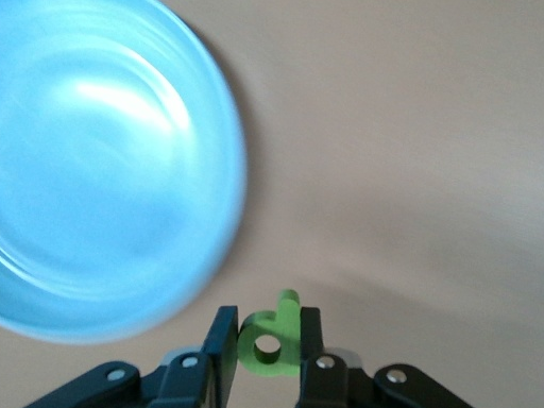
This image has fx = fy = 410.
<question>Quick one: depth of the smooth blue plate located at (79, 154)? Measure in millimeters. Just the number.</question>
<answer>243</answer>
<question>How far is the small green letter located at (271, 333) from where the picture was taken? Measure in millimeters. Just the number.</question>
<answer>150</answer>
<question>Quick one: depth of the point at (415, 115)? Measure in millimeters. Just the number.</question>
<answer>223</answer>
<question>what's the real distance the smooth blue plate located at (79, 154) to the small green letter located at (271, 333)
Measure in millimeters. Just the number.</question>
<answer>164</answer>
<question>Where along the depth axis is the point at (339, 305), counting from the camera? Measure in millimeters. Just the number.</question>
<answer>241</answer>
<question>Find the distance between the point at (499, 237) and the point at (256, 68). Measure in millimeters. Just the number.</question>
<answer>167</answer>
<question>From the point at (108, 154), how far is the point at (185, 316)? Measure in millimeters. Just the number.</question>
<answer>105</answer>
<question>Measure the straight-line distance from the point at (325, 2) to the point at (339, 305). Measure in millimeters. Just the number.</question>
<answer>172</answer>
